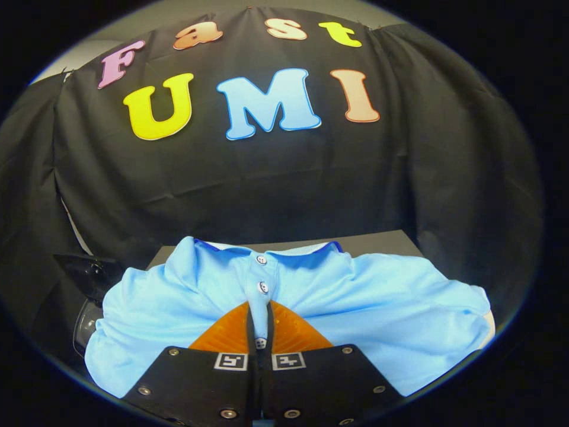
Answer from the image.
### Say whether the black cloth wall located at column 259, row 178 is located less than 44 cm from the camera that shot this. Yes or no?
no

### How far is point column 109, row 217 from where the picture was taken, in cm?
62.1 cm

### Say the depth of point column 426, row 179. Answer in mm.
596 mm

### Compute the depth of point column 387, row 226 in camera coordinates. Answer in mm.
835 mm

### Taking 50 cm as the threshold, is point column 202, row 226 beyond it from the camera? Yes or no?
yes

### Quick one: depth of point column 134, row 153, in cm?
59.0 cm

